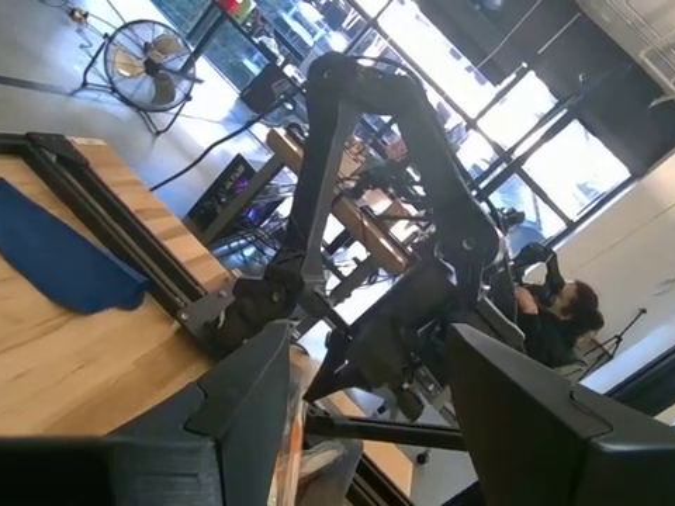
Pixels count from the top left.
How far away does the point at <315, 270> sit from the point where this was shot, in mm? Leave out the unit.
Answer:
551
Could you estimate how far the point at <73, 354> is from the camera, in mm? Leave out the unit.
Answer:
441
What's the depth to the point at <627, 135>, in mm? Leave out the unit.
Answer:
3745
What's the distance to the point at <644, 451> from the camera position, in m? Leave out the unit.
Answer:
0.049
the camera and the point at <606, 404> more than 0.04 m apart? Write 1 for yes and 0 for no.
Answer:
1
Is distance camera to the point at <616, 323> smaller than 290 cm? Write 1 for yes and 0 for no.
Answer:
0
